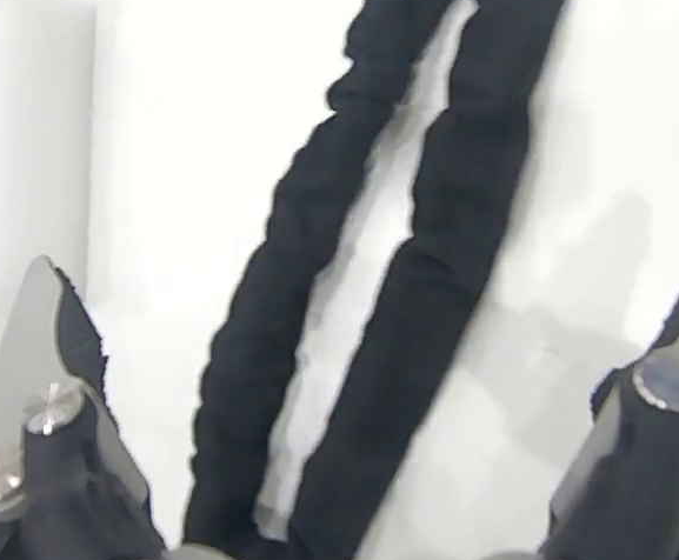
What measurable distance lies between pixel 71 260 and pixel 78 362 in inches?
7.75

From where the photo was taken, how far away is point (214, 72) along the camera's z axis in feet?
0.811

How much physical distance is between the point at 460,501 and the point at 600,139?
0.436 feet

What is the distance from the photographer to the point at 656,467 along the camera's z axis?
68 mm

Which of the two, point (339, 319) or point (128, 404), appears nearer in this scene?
point (339, 319)

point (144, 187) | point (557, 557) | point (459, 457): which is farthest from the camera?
point (144, 187)

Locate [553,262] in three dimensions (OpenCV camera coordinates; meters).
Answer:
(0.072, -0.006, 0.188)

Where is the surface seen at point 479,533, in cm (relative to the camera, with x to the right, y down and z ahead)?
(4.8, 8.7, 19.9)

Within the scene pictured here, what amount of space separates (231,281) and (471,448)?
4.59 inches

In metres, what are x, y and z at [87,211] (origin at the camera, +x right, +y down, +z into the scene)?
(-0.125, -0.034, 0.281)

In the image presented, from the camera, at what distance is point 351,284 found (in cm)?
22.1

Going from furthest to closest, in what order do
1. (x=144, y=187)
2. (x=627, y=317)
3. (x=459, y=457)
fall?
(x=144, y=187) > (x=459, y=457) > (x=627, y=317)

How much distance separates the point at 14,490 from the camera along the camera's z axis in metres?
0.083

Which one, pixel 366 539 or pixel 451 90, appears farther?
pixel 366 539

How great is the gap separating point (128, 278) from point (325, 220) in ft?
0.373

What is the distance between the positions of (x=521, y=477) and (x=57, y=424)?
0.155 meters

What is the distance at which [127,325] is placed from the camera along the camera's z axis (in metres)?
0.268

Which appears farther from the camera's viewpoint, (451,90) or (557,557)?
(451,90)

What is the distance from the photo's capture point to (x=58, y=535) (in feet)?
0.236

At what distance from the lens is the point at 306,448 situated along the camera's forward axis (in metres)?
0.231

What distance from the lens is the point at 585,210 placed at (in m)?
0.183

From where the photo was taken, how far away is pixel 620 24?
177mm

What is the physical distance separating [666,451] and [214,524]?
18.9cm
